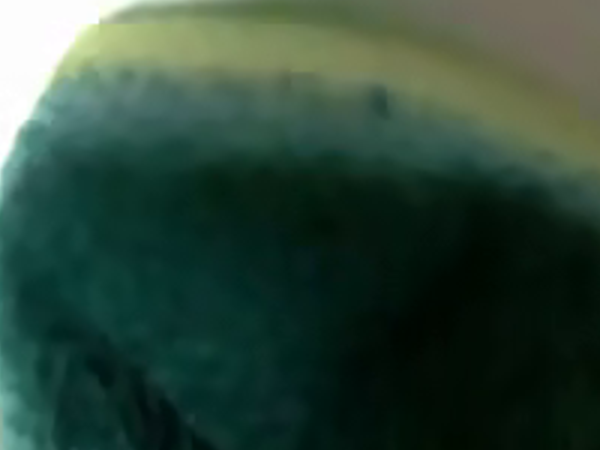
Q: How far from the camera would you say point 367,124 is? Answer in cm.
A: 8.2 cm.
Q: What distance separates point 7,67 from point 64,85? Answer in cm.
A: 0.4 cm.
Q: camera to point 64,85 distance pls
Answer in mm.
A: 78 mm.
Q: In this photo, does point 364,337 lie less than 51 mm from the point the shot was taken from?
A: No.
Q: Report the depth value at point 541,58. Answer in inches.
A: 3.6 in.
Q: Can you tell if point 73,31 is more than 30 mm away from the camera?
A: Yes.
